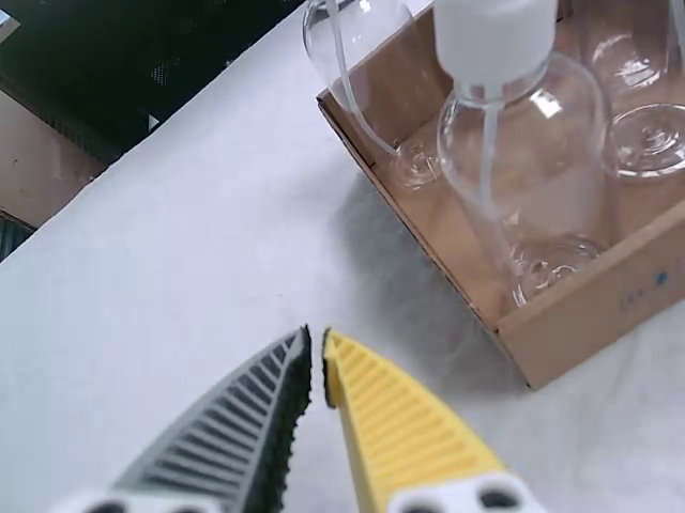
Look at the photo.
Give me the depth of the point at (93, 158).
Roughly 0.766 metres from the viewpoint.
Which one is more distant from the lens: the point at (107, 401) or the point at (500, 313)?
Looks like the point at (107, 401).
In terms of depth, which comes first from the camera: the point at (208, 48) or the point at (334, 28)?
Closer: the point at (334, 28)
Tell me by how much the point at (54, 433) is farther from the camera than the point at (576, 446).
It's 0.103 metres deeper.
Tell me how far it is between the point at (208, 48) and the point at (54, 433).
Best guess: 0.367 metres.
